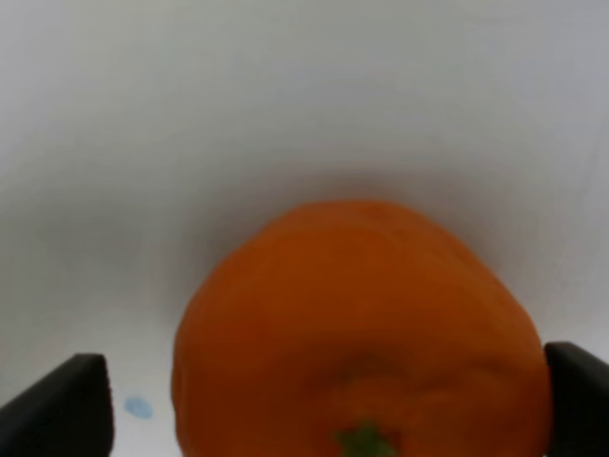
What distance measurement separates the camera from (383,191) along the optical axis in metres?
0.15

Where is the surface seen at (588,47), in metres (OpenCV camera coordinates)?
(0.068, -0.045, 0.139)

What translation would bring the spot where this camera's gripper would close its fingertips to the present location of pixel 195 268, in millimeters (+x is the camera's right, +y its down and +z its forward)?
(-34, -21, 34)

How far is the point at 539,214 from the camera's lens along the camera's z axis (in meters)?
0.15

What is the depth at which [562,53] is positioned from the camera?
0.457 feet

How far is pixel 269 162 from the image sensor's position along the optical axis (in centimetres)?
14.6

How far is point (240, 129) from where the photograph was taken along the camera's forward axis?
0.472 ft

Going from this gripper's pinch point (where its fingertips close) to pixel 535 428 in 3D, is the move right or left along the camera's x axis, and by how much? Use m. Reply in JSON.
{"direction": "right", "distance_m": 0.038}

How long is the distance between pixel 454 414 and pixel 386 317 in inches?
0.80

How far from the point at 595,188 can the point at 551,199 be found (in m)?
0.01

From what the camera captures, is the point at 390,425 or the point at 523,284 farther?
the point at 523,284

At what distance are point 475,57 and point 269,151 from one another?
0.06 meters

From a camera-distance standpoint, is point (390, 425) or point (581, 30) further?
point (581, 30)

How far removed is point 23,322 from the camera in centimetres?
15.8

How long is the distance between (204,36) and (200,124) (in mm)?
21

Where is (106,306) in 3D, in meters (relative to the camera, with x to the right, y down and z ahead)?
(-0.054, 0.020, 0.157)

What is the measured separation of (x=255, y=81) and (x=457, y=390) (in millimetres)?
85

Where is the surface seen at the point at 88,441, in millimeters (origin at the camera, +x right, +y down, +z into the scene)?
(-40, 39, 109)

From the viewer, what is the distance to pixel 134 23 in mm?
137

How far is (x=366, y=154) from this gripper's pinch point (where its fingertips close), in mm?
58

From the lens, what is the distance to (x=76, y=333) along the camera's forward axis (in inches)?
6.25

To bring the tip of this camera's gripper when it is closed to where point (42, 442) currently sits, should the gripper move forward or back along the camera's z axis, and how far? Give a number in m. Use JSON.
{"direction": "back", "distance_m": 0.027}

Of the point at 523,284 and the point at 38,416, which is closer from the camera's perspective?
the point at 38,416

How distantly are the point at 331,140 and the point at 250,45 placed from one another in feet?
0.10

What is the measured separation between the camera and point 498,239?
0.15 metres
